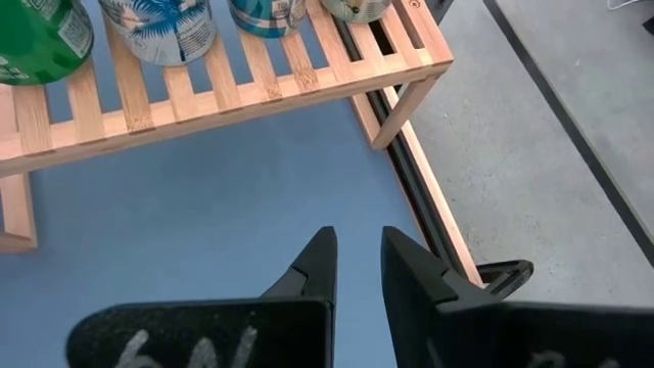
To land the fingertips on the green can, translate the gripper 15.4 cm left, 7.1 cm up and 8.4 cm forward.
